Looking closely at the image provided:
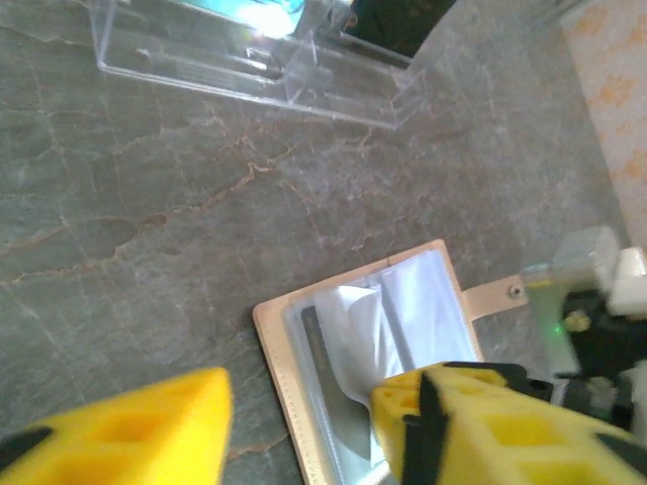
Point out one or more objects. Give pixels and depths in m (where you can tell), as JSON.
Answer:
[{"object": "clear acrylic tray", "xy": [253, 61]}, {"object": "beige card holder", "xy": [272, 349], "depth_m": 0.179}]

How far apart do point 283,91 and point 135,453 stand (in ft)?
0.684

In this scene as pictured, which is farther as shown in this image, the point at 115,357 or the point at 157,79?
the point at 157,79

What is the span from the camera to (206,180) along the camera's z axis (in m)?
0.186

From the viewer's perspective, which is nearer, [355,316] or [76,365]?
[76,365]

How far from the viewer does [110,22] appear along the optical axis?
176mm

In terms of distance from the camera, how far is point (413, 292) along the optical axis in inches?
9.76

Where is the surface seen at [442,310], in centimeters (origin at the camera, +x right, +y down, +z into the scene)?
(8.2, 4.4, 26.2)

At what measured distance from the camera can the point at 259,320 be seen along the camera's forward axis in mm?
180

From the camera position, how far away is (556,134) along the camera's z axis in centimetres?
51.6

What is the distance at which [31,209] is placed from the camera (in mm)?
140

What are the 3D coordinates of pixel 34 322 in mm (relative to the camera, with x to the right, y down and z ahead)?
(-96, 27, 133)

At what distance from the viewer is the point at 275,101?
0.225 metres

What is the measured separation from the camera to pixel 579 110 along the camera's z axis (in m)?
0.616

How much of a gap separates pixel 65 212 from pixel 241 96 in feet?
0.352

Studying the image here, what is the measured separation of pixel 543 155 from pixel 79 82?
0.478 meters

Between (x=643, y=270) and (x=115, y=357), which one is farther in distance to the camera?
(x=115, y=357)
